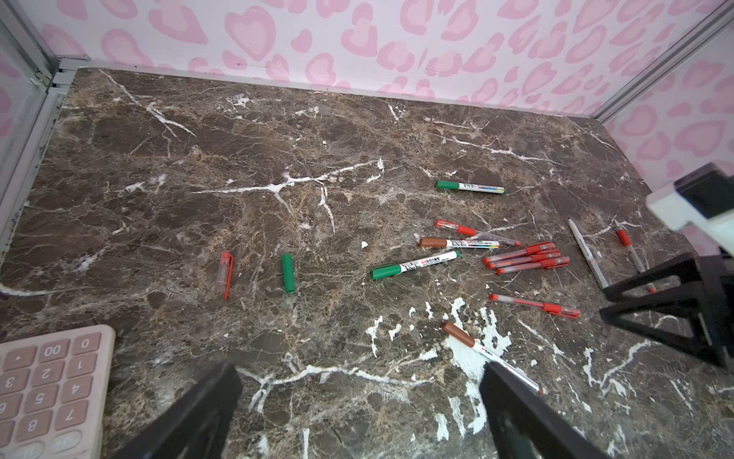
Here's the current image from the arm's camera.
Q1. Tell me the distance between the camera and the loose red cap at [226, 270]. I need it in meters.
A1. About 0.289 meters.

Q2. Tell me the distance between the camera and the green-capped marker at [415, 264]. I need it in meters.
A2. About 0.350 meters.

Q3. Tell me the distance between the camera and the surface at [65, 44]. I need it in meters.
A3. About 0.372 meters.

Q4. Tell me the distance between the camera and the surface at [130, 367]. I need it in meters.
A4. About 0.238 meters.

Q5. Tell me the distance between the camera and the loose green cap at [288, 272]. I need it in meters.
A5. About 0.298 meters.

